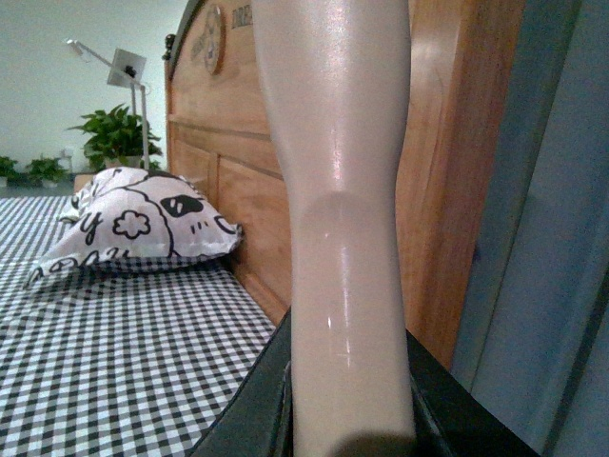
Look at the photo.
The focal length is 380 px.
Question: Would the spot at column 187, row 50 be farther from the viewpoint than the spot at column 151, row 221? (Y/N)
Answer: Y

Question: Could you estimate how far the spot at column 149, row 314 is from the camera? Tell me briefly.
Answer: About 0.664 m from the camera.

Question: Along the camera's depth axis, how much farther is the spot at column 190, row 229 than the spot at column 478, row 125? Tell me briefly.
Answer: About 0.517 m further away.

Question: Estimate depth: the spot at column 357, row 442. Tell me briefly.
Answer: 0.065 m from the camera.

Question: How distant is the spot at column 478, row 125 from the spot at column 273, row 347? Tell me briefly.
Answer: It's about 0.262 m.

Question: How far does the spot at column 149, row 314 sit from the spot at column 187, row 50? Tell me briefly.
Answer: 0.768 m

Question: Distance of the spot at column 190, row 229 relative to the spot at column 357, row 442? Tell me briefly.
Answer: I'd say 0.773 m.

